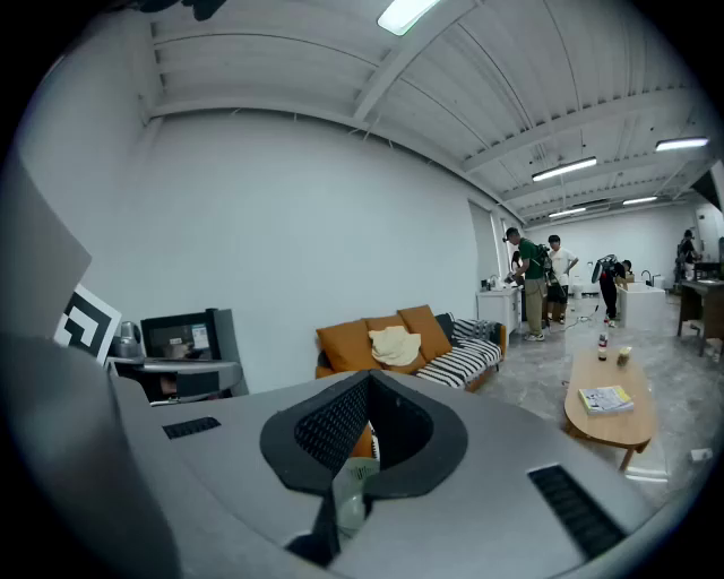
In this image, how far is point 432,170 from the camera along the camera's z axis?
211.5 centimetres

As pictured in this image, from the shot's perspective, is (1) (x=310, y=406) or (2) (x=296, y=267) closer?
(1) (x=310, y=406)

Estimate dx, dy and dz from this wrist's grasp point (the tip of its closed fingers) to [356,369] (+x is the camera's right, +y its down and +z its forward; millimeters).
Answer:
(-84, 472, 924)

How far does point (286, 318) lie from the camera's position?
1.10 metres

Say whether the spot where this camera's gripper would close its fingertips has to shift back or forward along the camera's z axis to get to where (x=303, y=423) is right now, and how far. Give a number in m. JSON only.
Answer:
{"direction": "back", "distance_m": 0.050}

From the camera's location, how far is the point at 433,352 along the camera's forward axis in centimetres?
135.4

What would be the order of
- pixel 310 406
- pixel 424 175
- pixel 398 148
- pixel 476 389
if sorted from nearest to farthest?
pixel 310 406
pixel 476 389
pixel 398 148
pixel 424 175

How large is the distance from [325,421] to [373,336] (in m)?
1.18

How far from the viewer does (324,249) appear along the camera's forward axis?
126.7 centimetres

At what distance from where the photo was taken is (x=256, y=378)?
3.117 feet

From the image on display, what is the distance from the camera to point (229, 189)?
0.91m

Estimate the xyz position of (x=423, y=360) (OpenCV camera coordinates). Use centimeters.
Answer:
(41.9, 58.1, 127.2)

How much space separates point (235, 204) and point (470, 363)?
2.10 meters

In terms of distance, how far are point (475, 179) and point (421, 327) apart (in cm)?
291.3

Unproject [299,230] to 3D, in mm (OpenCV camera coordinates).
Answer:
(-533, -426, 1174)

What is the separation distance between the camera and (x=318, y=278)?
123.2cm

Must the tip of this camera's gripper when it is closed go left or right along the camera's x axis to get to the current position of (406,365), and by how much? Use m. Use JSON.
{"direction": "right", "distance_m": 0.262}

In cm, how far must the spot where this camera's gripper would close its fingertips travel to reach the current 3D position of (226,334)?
97.8

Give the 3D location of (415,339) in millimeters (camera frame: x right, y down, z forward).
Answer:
(355, 417, 1304)

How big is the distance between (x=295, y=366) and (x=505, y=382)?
6.129 feet

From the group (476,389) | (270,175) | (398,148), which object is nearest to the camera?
(270,175)

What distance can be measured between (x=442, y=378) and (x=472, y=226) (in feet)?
8.37

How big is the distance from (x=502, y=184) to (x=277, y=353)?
185.47 inches

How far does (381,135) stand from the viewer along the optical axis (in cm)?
150.2

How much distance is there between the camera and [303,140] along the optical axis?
119.6cm

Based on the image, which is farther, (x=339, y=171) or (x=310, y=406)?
(x=339, y=171)

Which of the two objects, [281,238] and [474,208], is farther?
[474,208]
